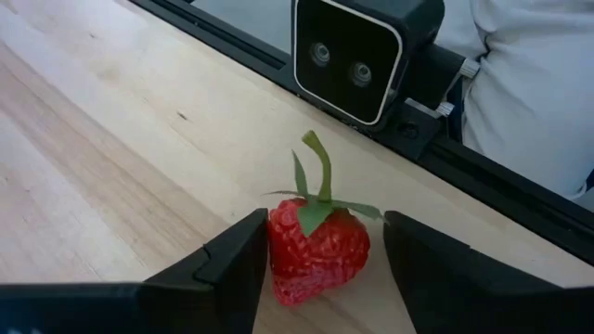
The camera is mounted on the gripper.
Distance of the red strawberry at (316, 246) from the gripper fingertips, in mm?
25mm

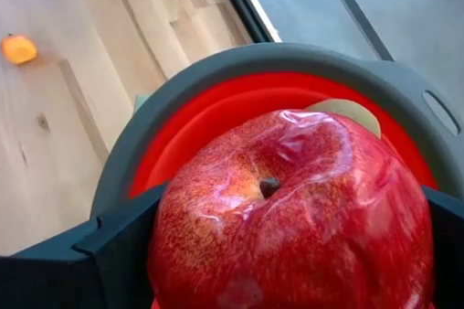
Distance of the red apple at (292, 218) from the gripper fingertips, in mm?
44mm

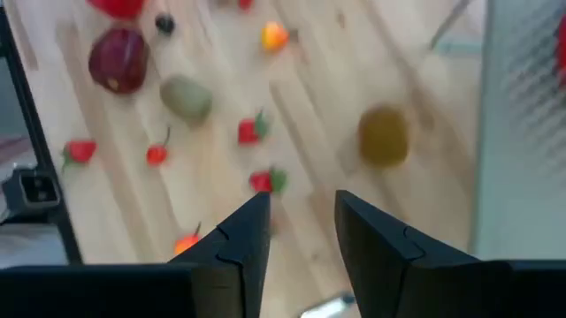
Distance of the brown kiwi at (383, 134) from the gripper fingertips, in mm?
236mm

